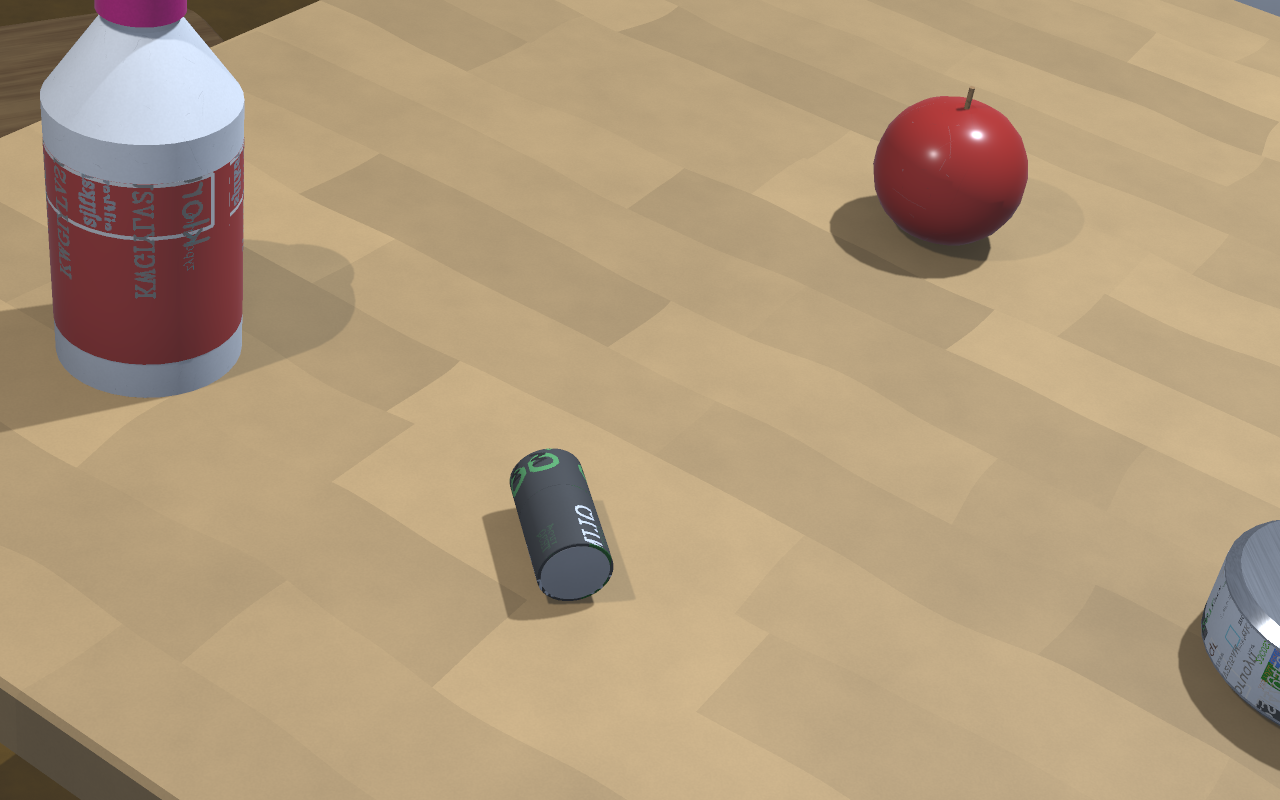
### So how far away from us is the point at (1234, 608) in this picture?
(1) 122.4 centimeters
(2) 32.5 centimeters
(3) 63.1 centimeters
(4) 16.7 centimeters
3

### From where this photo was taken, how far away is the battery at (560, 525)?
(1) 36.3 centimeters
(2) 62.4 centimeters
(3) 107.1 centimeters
2

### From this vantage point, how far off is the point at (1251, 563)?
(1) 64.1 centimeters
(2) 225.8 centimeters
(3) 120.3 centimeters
1

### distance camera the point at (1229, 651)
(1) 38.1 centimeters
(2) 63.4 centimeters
2

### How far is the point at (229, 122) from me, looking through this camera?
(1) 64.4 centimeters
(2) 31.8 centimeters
1

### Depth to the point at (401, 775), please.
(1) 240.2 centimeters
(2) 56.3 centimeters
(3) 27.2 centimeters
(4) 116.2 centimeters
2

